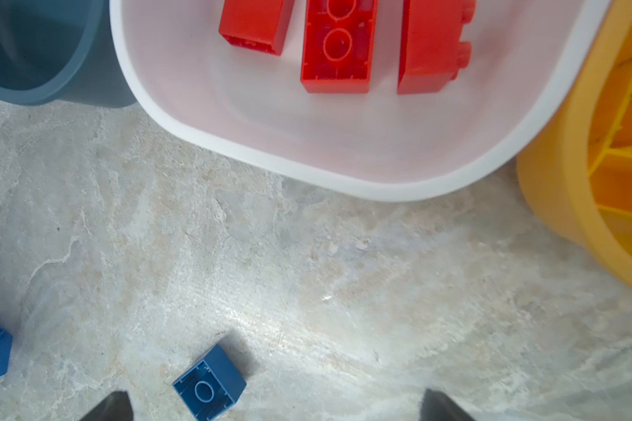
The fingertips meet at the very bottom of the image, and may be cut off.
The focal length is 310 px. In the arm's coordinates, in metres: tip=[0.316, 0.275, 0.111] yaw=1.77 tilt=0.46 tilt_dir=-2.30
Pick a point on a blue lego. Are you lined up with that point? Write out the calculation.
Blue lego: at (209, 386)
Going straight down, the gripper lands at: (320, 305)
Offset right in the picture ≈ -0.065 m
Offset up in the picture ≈ -0.048 m
Picture right, in the arm's axes = (cos(yaw), sin(yaw)) = (cos(1.77), sin(1.77)) = (-0.198, 0.980)
Picture up, in the arm's axes = (-sin(yaw), cos(yaw)) = (-0.980, -0.198)
Move = offset right × picture right + offset up × picture up = -0.065 × (-0.198, 0.980) + (-0.048) × (-0.980, -0.198) = (0.060, -0.054) m
Target = tip + move = (0.316, 0.275) + (0.060, -0.054) = (0.376, 0.221) m
Distance to move = √(0.060² + (-0.054)²) = 0.081 m
Lined up (within 0.02 m)? 0.081 ≥ 0.02, so no
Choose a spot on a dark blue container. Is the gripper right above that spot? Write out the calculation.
Dark blue container: at (1, 25)
Going straight down, the gripper lands at: (320, 305)
Offset right in the picture ≈ -0.220 m
Offset up in the picture ≈ 0.172 m
Picture right, in the arm's axes = (cos(yaw), sin(yaw)) = (cos(1.77), sin(1.77)) = (-0.198, 0.980)
Picture up, in the arm's axes = (-sin(yaw), cos(yaw)) = (-0.980, -0.198)
Move = offset right × picture right + offset up × picture up = -0.220 × (-0.198, 0.980) + 0.172 × (-0.980, -0.198) = (-0.125, -0.250) m
Target = tip + move = (0.316, 0.275) + (-0.125, -0.250) = (0.191, 0.025) m
Distance to move = √((-0.125)² + (-0.250)²) = 0.280 m
Lined up (within 0.02 m)? 0.280 ≥ 0.02, so no
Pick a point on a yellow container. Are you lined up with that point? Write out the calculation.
Yellow container: at (628, 172)
Going straight down, the gripper lands at: (320, 305)
Offset right in the picture ≈ 0.112 m
Offset up in the picture ≈ 0.067 m
Picture right, in the arm's axes = (cos(yaw), sin(yaw)) = (cos(1.77), sin(1.77)) = (-0.198, 0.980)
Picture up, in the arm's axes = (-sin(yaw), cos(yaw)) = (-0.980, -0.198)
Move = offset right × picture right + offset up × picture up = 0.112 × (-0.198, 0.980) + 0.067 × (-0.980, -0.198) = (-0.088, 0.096) m
Target = tip + move = (0.316, 0.275) + (-0.088, 0.096) = (0.228, 0.371) m
Distance to move = √((-0.088)² + 0.096²) = 0.130 m
Lined up (within 0.02 m)? 0.130 ≥ 0.02, so no
